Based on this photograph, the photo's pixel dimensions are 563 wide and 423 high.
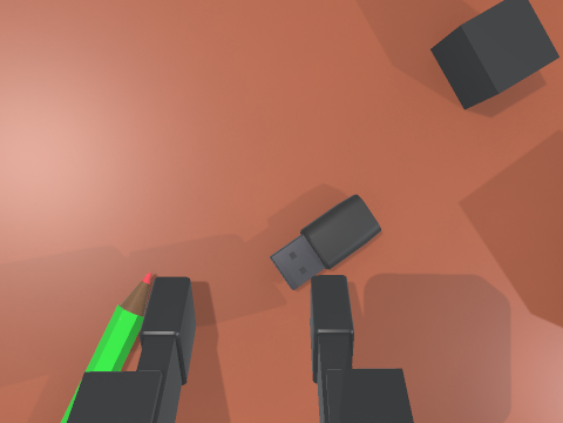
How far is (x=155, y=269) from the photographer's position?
6.99 inches

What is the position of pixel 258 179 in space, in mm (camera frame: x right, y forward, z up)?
(-7, 183, 10)

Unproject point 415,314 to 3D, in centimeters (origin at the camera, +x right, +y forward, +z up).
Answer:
(4.3, 18.8, -3.2)

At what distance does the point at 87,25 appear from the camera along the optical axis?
0.583ft

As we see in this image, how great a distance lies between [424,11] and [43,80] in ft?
0.39

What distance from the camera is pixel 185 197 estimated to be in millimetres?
180

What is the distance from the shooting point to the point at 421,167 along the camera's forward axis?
0.19m

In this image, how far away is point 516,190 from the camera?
19.5 cm

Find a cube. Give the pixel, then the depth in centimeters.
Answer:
(494, 52), 17.1 centimeters

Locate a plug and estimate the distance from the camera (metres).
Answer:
(326, 241), 0.175 metres

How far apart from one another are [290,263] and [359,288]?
1.00 inches

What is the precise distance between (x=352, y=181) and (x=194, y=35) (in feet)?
0.22

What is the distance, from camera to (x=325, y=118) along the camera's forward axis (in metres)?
0.19

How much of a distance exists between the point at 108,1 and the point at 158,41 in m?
0.02

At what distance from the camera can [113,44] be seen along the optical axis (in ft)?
0.58

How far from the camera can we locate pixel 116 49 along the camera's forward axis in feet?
0.59
